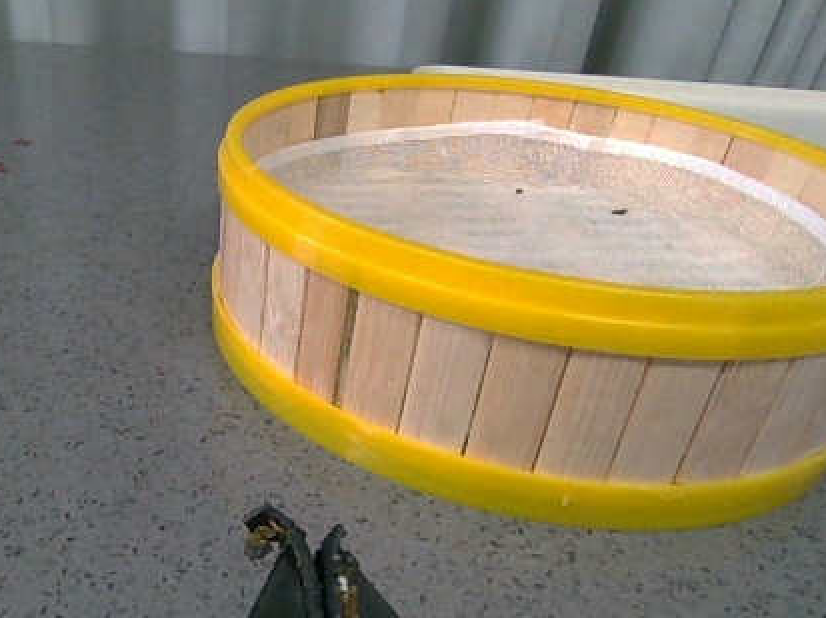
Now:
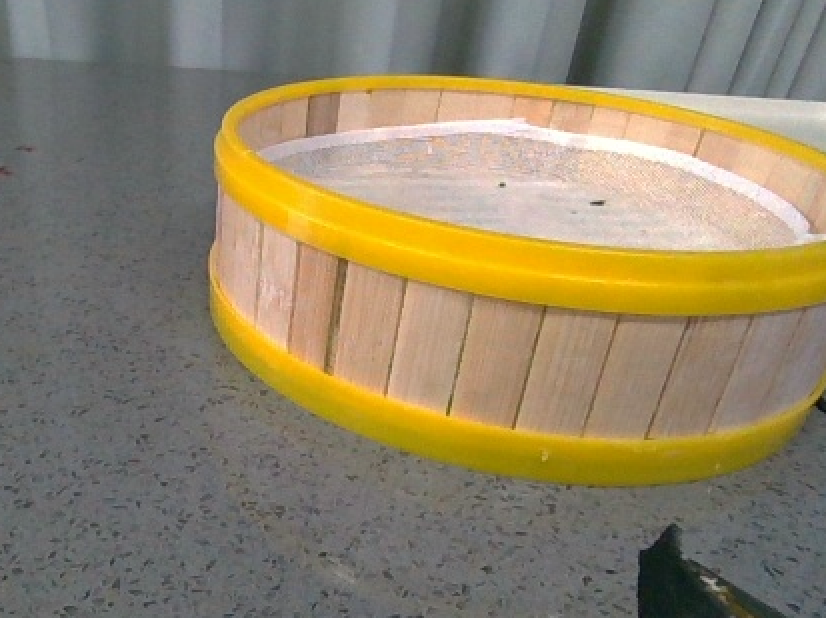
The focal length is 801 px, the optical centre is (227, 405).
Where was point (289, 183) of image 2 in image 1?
[297, 205]
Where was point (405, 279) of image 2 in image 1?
[420, 314]
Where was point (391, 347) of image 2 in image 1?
[403, 383]
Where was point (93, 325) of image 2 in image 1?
[90, 343]
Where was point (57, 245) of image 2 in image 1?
[53, 251]
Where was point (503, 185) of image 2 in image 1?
[519, 191]
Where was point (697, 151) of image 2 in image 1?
[725, 158]
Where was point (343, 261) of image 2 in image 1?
[353, 291]
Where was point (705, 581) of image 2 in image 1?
on the gripper
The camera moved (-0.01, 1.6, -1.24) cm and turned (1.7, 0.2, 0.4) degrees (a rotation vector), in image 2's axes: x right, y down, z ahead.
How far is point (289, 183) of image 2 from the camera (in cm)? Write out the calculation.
Match in image 1: (297, 205)
Lens distortion: small
With the camera's turn undone = (297, 205) rotated by (-1.7, -0.2, -0.4) degrees = (292, 230)
Disparity in y = 230 - 183 = 47 px
Pixels from centre = 230 - 405 = -175 px
Depth = (focal length * move down - pixels from centre * move ahead) / disparity = (801 * 1.6 - (-175) * (-1.24)) / 47 = (1281.6 - 217) / 47 = 1064.6 / 47 = 22.7 cm
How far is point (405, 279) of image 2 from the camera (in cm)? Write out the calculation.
Match in image 1: (420, 314)
Lens distortion: small
With the camera's turn undone = (420, 314) rotated by (-1.7, -0.2, -0.4) degrees = (416, 337)
Disparity in y = 337 - 279 = 58 px
Pixels from centre = 337 - 405 = -68 px
Depth = (focal length * move down - pixels from centre * move ahead) / disparity = (801 * 1.6 - (-68) * (-1.24)) / 58 = (1281.6 - 84.32) / 58 = 1197.28 / 58 = 20.6 cm
